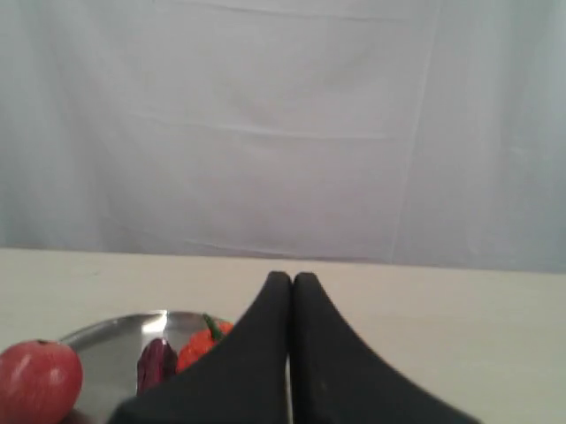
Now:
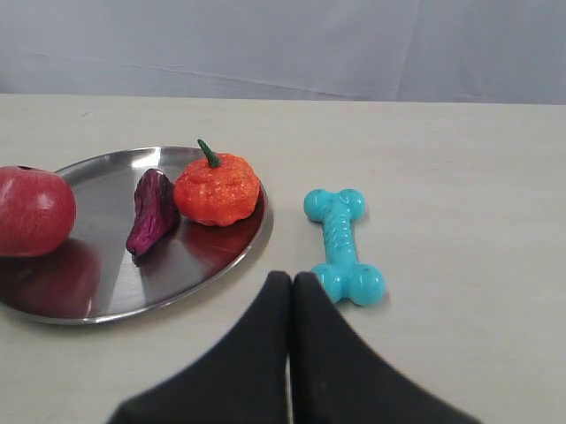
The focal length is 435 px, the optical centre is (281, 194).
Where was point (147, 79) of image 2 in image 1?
[161, 237]
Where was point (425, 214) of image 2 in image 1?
hidden
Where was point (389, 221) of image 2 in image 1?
hidden
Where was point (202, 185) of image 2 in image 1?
hidden
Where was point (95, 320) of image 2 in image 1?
out of view
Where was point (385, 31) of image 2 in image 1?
[377, 202]
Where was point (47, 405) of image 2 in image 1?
out of view
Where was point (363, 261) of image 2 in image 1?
out of view
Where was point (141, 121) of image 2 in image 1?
[152, 280]
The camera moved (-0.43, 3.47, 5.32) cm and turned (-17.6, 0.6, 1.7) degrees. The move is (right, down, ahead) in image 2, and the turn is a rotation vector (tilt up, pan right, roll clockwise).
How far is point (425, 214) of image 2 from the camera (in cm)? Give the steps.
Match in image 1: hidden, so can't triangulate
Depth by eye ≈ 43.3 cm
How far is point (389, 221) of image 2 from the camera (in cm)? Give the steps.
Match in image 1: hidden, so can't triangulate
Depth by eye ≈ 42.6 cm
